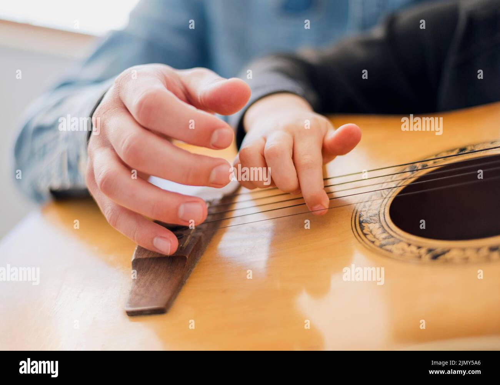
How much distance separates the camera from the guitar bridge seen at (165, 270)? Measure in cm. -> 40.3 centimetres
